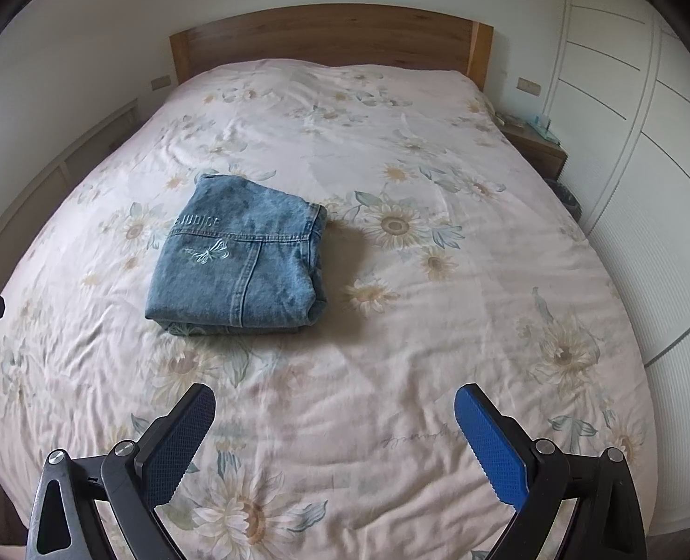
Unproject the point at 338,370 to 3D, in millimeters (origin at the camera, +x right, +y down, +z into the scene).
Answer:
(-8, 111, 342)

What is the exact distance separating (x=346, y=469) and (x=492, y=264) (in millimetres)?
388

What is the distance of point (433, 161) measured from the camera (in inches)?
26.12

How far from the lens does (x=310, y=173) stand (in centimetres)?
61.1

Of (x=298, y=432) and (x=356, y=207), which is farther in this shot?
(x=356, y=207)

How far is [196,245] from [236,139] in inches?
20.98

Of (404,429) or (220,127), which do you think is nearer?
(404,429)

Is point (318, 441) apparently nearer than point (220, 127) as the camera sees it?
Yes

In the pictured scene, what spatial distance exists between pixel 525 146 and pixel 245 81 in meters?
1.398

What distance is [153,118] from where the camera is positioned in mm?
963

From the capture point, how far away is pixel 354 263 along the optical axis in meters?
0.443

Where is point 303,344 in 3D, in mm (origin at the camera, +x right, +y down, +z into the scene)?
(-54, 83, 363)

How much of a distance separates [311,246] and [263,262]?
7.3cm

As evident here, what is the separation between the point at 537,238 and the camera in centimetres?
49.4

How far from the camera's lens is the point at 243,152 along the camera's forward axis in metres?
0.697

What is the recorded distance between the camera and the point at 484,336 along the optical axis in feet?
1.180

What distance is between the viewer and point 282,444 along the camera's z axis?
0.284 meters

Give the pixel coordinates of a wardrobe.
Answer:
(623, 122)
